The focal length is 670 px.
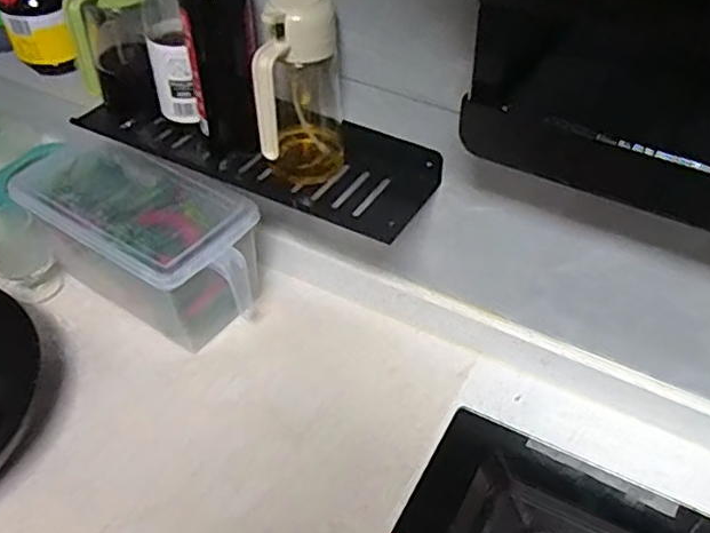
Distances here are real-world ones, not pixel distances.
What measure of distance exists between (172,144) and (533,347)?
1.504ft

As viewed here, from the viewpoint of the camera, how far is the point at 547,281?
69.6 centimetres

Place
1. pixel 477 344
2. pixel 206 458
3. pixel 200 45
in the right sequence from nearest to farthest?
pixel 200 45
pixel 206 458
pixel 477 344

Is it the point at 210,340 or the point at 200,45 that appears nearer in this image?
the point at 200,45

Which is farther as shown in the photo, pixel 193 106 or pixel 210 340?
pixel 210 340

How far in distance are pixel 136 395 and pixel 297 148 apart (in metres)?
0.331

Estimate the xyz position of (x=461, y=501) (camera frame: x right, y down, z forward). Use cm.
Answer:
(10.6, 23.5, 65.4)

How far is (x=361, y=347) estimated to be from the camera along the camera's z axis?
2.672 ft

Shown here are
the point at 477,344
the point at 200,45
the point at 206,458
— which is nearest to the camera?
the point at 200,45

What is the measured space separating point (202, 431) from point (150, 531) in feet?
0.376

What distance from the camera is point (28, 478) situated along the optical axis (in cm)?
70.0

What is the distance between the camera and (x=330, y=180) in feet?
2.237

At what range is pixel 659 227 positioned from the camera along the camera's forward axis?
608 millimetres

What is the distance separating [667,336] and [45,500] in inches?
25.57

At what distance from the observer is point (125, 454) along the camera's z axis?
28.11 inches

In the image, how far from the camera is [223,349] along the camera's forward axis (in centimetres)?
81.0

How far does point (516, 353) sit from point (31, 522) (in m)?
0.534

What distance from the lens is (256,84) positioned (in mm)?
576

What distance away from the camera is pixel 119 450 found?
28.23 inches

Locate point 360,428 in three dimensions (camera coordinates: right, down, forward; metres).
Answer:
(0.007, 0.180, 0.739)

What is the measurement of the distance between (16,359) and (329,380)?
0.359 meters

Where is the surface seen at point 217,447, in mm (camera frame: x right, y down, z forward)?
(-147, 195, 721)

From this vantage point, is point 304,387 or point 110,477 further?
point 304,387
